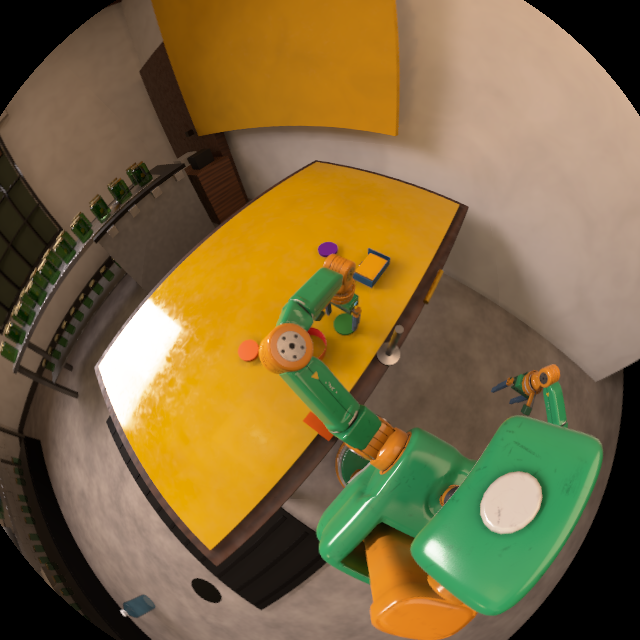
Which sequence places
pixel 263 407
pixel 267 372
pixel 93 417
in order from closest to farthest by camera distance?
pixel 263 407, pixel 267 372, pixel 93 417

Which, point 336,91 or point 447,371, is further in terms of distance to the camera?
point 447,371

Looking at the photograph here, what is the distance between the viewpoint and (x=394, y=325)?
2.195ft

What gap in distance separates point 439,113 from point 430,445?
55.88 inches

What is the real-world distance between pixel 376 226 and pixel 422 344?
862mm

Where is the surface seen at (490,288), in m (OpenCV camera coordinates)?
(1.293, -0.239, 1.388)

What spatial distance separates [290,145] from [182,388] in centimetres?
189.7

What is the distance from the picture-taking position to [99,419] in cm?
131.7

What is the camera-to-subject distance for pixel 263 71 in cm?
81.4

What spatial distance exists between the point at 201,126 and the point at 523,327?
3.524 meters

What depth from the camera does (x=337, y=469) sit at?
1.001 metres

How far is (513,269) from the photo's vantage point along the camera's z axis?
3.704ft

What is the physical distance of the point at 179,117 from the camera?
1.537m

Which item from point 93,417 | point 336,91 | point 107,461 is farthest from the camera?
point 93,417

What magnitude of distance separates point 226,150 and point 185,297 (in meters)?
2.025

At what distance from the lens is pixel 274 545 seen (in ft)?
2.797

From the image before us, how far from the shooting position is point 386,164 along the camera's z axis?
1213 mm

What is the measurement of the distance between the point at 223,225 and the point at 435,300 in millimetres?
1463

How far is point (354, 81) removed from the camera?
2.301ft

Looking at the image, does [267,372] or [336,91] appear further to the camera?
[336,91]

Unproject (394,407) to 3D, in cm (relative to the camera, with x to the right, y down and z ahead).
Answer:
(43.5, 51.1, 122.0)

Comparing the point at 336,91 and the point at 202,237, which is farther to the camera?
the point at 202,237

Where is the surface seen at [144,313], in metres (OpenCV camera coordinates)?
(-0.787, -0.029, 0.815)
